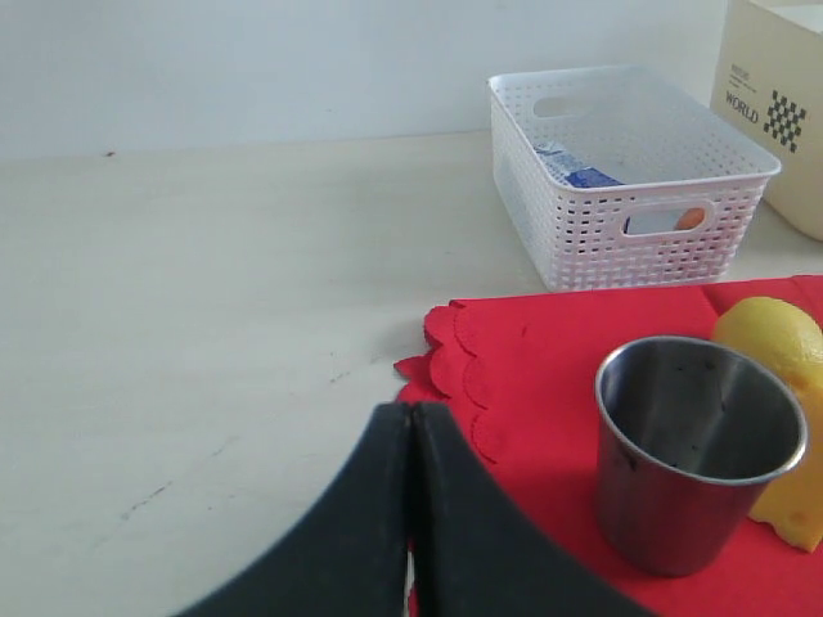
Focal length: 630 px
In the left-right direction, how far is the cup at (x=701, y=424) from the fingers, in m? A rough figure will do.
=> Right 0.13 metres
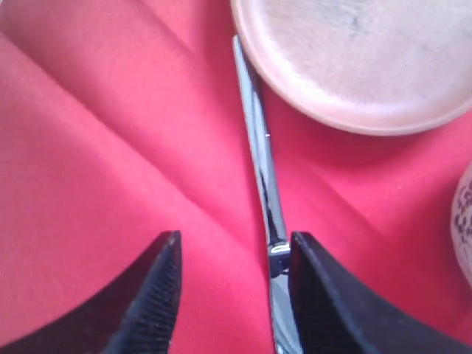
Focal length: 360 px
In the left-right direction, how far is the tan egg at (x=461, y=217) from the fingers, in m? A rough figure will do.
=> Right 0.10 metres
